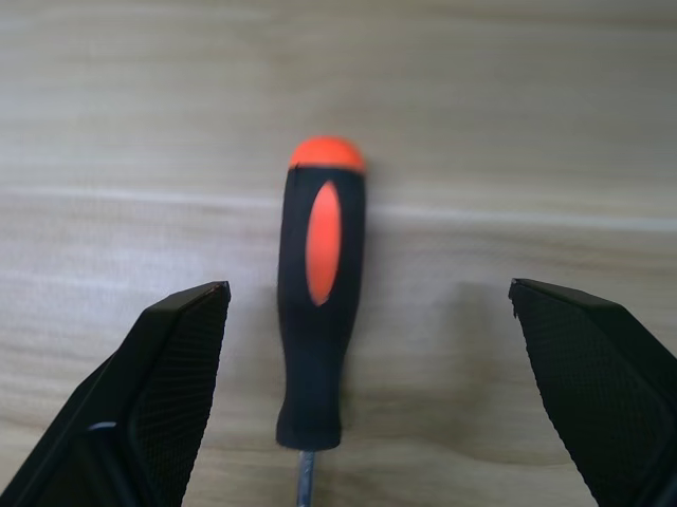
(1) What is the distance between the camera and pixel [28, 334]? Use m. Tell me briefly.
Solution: Close to 0.140 metres.
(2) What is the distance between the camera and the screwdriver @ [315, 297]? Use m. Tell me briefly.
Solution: Close to 0.120 metres.
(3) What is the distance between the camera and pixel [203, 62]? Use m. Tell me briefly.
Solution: Close to 0.149 metres.
